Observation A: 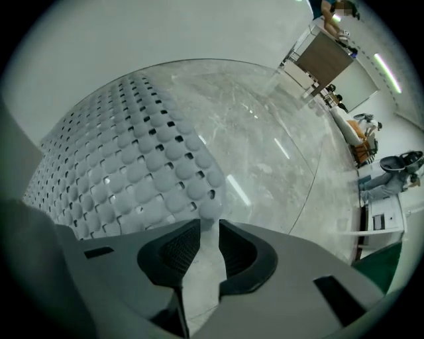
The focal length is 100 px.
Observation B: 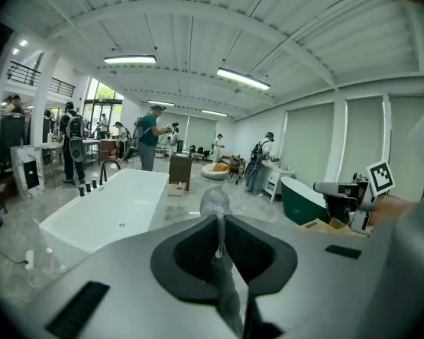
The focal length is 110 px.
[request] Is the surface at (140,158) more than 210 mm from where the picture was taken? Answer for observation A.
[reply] No
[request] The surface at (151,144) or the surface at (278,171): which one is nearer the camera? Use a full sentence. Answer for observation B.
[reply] In the comparison between the surface at (151,144) and the surface at (278,171), the closer to the camera is the surface at (151,144).
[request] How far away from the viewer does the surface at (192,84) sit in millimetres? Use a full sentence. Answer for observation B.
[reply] From where the picture was taken, the surface at (192,84) is about 3301 mm away.
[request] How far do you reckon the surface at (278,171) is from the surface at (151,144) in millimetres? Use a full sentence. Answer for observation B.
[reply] The estimated distance from the surface at (151,144) to the surface at (278,171) is 2910 mm.
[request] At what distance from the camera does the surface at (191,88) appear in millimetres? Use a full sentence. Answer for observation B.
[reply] The estimated depth of the surface at (191,88) from the camera is 3530 mm.
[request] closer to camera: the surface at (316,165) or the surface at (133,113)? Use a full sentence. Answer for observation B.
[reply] Between the surface at (133,113) and the surface at (316,165), the nearer to the camera turns out to be the surface at (316,165).
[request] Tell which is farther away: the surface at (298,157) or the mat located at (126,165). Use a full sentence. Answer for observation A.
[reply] Between the surface at (298,157) and the mat located at (126,165), the greater distance from the camera belongs to the surface at (298,157).
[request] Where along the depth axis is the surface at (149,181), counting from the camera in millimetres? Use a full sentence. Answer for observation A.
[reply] The camera sees the surface at (149,181) at a depth of 105 mm.
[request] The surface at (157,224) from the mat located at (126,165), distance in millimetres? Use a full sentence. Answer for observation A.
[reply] Measured point to point, the surface at (157,224) and the mat located at (126,165) are 81 mm apart.
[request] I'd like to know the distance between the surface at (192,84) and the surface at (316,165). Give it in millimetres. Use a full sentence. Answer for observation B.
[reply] A string stretched from the surface at (192,84) to the surface at (316,165) would measure 4376 mm.
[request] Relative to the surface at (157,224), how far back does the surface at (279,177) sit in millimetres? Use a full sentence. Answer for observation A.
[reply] The additional distance from the camera to the surface at (279,177), beyond the surface at (157,224), is 56 mm.
